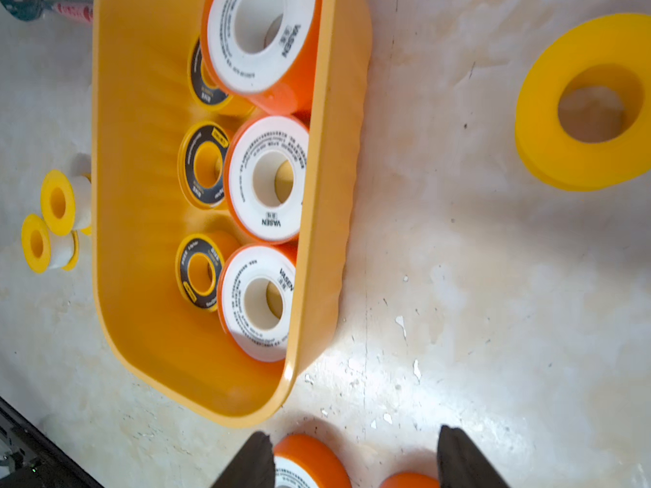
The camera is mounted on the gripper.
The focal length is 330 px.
[request] Suppose the orange-rimmed white-faced spool at (x=258, y=278) is centered in the frame; which way should the camera turn to center the plain yellow spool at (x=630, y=54) instead, left or right?
[reply] right
[request] Camera's view: is rightward or leftward the way to push the orange-rimmed white-faced spool at (x=258, y=278) so it ends up touching the plain yellow spool at (x=630, y=54)?
[reply] rightward
[request] Suppose a depth sensor's output is colored so far things are bright and near things are dark. Which of the plain yellow spool at (x=630, y=54) or the orange-rimmed white-faced spool at (x=258, y=278) shows up brighter?
[reply] the orange-rimmed white-faced spool
